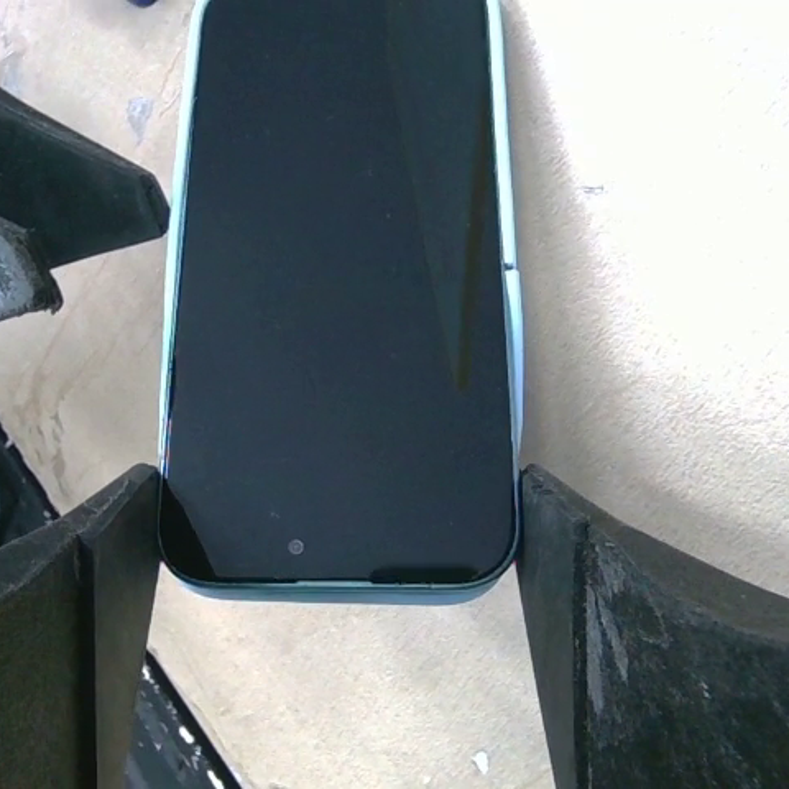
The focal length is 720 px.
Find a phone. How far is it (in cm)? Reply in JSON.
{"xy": [341, 382], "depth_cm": 14.4}
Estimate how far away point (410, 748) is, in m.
0.211
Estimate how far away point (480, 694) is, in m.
0.193
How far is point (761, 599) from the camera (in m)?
0.081
